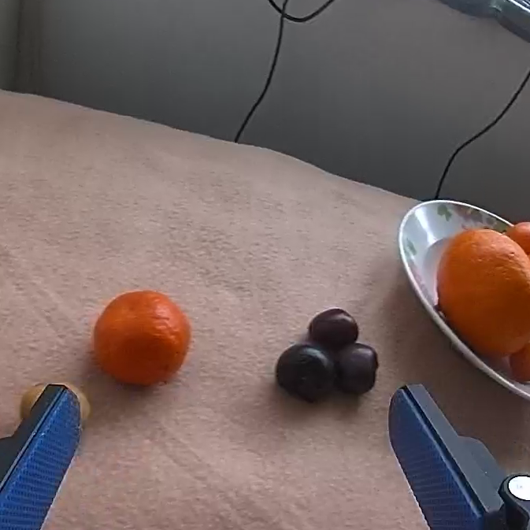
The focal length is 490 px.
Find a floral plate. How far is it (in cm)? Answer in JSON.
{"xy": [416, 242], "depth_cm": 29.9}
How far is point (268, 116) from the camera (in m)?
0.491
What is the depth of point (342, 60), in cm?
44.7
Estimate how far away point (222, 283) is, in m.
0.259
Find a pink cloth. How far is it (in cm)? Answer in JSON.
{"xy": [164, 525], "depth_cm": 15.6}
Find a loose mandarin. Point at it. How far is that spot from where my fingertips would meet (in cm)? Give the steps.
Where the fingertips would meet: at (234, 388), depth ≈ 13.1 cm
Loose mandarin: at (142, 335), depth ≈ 18.5 cm
Forward = object depth - fingertip depth = 18.5 - 13.1 = 5.4 cm
Right of the fingertips ≈ -3.6 cm
Down from the fingertips ≈ -0.6 cm
Total distance = √(forward² + right² + down²) = √(5.4² + (-3.6)² + (-0.6)²) = 6.5 cm
